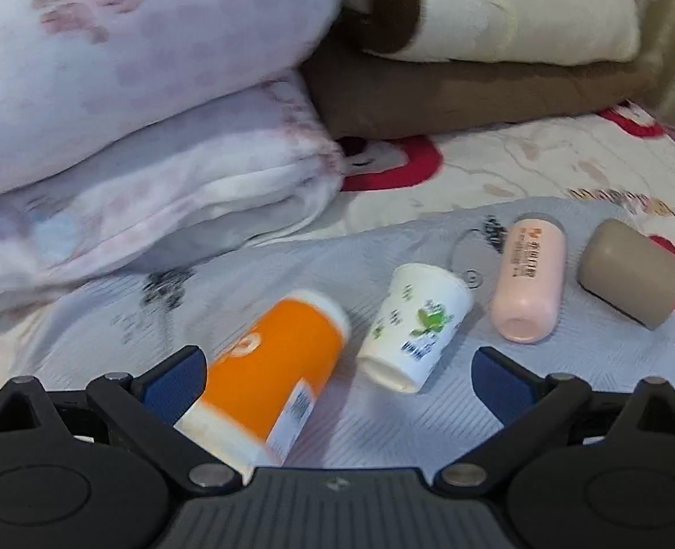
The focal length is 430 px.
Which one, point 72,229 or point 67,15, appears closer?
point 67,15

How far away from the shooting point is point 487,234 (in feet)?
1.387

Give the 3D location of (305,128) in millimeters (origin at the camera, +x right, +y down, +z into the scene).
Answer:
(-29, -131, 374)

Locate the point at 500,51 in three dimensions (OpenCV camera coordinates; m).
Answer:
(0.207, -0.278, 0.460)

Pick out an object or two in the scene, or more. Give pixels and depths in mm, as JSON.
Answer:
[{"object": "bed", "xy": [532, 171], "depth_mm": 522}, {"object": "tan cup", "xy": [630, 281], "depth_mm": 333}, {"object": "orange paper cup", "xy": [267, 379], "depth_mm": 251}, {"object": "pink cup", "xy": [529, 286], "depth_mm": 317}]

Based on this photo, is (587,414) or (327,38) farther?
(327,38)

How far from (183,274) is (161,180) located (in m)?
0.094

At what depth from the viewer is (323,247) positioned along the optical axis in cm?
39.6

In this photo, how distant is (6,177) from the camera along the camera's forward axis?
26.1cm

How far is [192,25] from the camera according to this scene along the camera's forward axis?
237 millimetres

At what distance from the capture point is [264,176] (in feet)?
1.149

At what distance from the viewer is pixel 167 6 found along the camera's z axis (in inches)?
8.60

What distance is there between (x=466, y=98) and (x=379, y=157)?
0.459ft

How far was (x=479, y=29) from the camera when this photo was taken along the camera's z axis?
416 mm

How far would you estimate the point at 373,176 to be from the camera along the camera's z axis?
0.498 meters

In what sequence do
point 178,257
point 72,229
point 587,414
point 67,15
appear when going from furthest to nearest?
1. point 178,257
2. point 72,229
3. point 67,15
4. point 587,414

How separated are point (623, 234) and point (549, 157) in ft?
0.781

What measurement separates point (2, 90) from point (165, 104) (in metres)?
0.129
